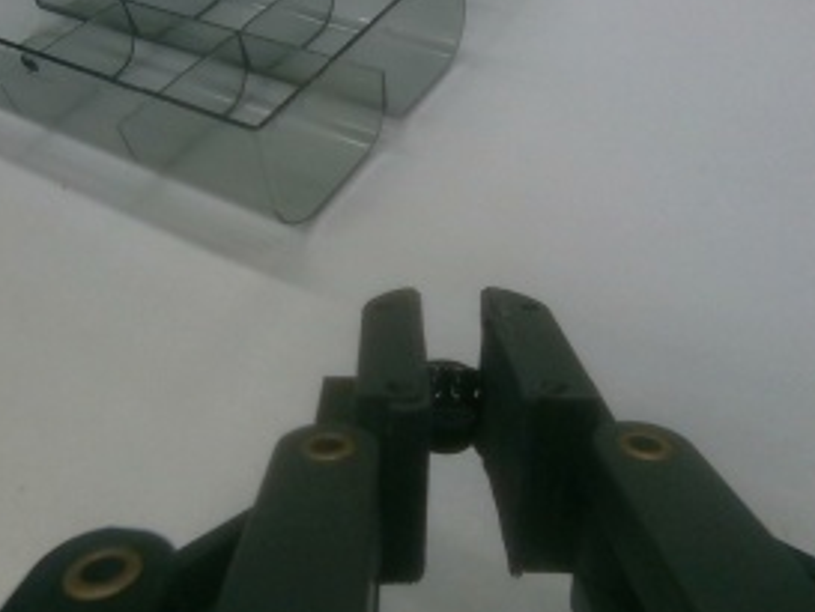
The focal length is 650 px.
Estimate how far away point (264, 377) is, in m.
0.174
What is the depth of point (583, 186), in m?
0.211
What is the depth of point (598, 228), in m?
0.200
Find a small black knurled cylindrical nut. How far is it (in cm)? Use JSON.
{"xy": [452, 380], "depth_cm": 9.5}
